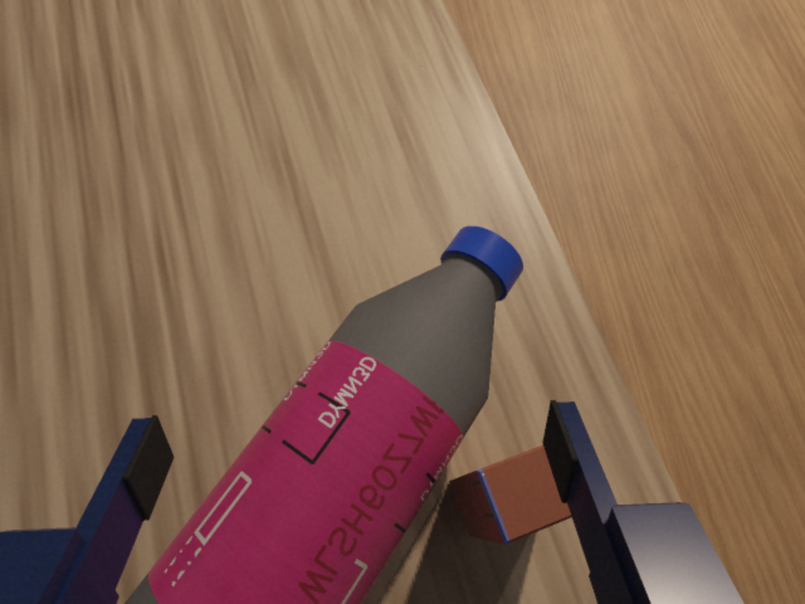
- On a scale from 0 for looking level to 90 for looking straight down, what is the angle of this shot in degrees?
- 68°
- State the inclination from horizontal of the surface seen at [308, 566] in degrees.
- 21°
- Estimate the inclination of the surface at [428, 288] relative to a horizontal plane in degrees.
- 35°
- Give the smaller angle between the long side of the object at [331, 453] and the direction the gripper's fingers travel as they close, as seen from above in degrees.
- 54°
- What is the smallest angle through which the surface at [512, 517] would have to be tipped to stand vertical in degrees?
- 90°
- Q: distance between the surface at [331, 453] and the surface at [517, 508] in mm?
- 55 mm
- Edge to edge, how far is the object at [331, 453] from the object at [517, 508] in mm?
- 6 mm
